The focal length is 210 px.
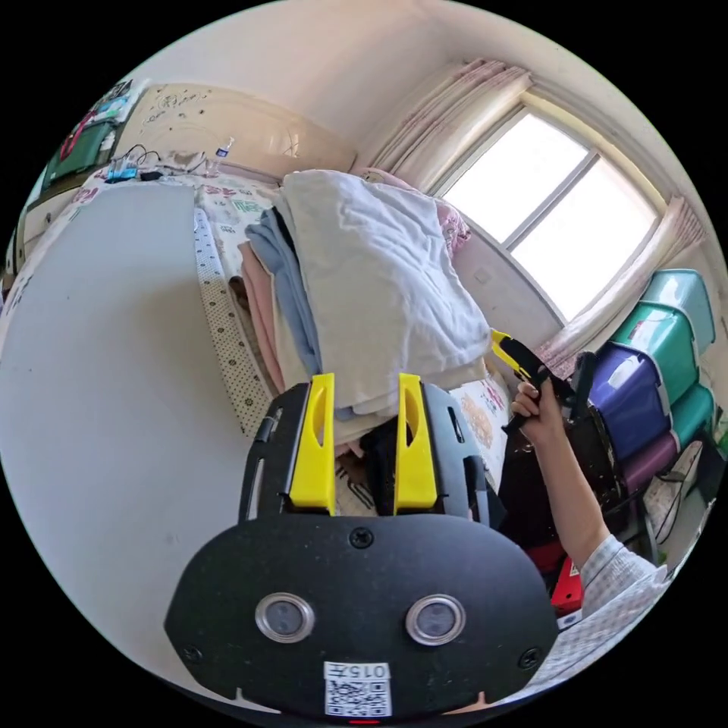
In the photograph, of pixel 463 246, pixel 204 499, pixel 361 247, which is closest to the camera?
pixel 204 499

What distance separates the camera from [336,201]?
0.243 meters

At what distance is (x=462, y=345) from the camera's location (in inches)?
11.98

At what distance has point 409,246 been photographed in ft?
0.954

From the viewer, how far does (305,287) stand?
10.09 inches

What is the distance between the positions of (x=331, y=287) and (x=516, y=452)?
3.403 ft

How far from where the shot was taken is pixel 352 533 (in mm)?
46

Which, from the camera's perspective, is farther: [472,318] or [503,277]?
[503,277]

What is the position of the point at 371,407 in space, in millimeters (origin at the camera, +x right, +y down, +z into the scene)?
(6, 44, 251)

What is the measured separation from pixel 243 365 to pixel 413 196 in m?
0.442

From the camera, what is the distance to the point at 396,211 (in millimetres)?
304

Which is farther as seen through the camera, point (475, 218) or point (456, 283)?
point (475, 218)

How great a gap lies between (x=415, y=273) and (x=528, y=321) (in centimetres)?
131.4

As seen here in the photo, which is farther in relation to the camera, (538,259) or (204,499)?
(538,259)

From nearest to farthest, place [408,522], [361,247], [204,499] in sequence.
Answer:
[408,522]
[204,499]
[361,247]

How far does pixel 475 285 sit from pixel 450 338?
1314mm

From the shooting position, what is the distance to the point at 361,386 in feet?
0.787

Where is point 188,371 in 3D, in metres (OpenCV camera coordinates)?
(-0.230, 0.001, 0.218)

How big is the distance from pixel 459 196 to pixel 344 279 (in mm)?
1961

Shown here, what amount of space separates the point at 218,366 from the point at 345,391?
0.594 ft

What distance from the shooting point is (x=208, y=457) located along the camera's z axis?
0.182 m

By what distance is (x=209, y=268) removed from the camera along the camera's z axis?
337 millimetres

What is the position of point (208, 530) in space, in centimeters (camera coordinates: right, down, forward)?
(-15.6, 15.7, 13.7)
